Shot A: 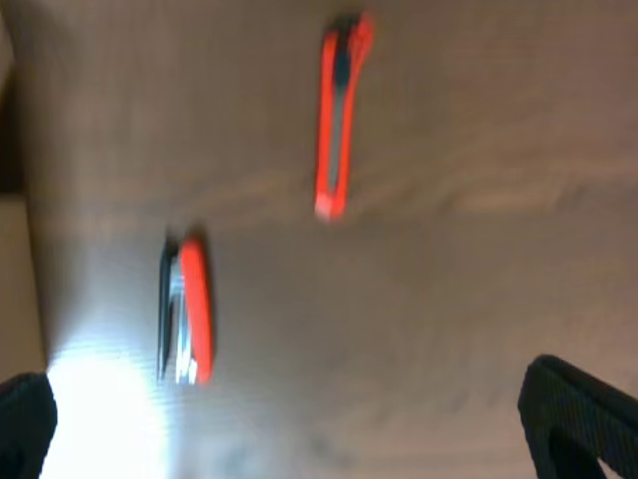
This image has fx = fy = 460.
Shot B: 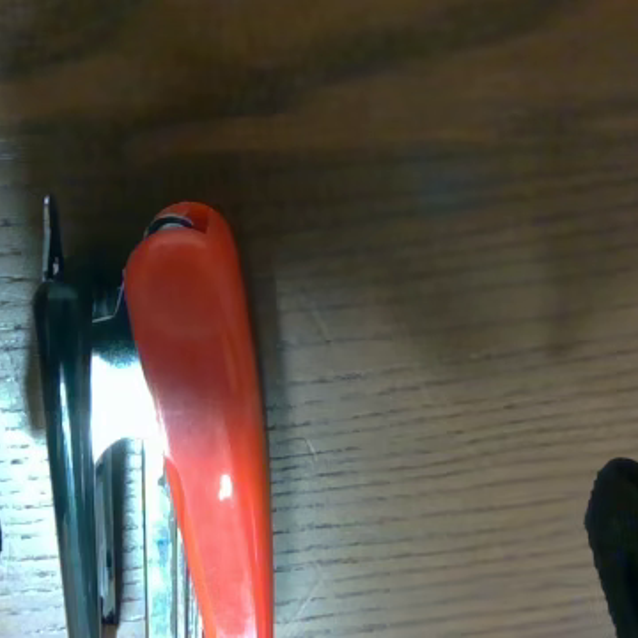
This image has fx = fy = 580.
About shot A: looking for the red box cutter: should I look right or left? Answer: left
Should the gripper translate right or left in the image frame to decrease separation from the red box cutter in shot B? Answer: left
